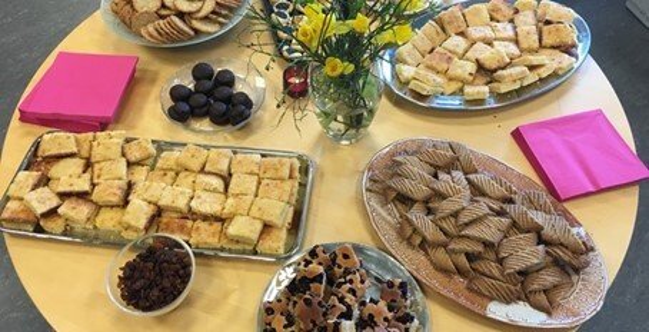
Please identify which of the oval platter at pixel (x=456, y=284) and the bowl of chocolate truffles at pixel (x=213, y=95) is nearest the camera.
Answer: The oval platter.
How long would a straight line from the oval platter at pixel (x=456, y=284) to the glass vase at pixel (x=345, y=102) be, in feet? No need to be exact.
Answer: Roughly 1 foot.
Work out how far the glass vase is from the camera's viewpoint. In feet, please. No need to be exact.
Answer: Roughly 5 feet.
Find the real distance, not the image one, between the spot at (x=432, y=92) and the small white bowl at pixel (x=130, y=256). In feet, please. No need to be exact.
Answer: Roughly 2 feet.
